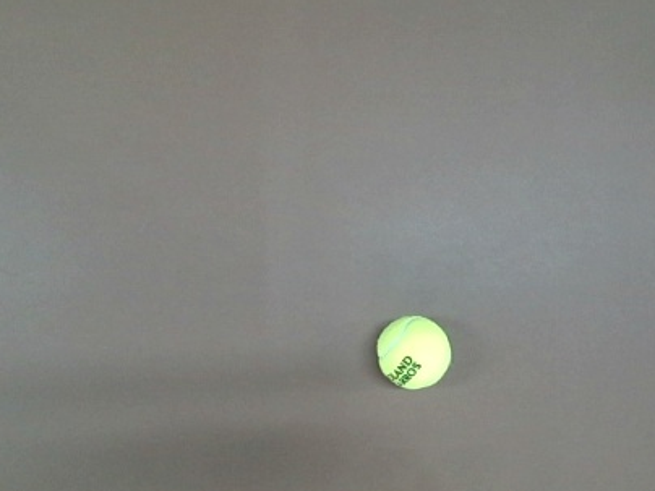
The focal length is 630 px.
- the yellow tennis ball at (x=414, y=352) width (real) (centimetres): 7
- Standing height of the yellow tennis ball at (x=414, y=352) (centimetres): 5
